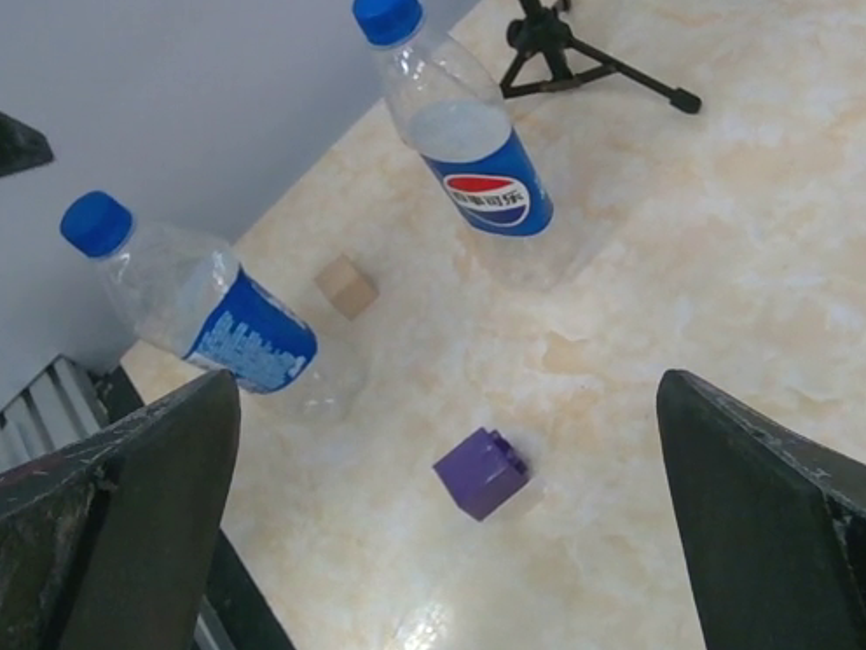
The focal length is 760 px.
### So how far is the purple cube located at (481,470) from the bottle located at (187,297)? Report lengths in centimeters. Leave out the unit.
18.9

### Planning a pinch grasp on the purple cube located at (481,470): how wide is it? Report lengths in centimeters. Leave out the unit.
4.3

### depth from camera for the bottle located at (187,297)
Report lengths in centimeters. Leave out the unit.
41.2

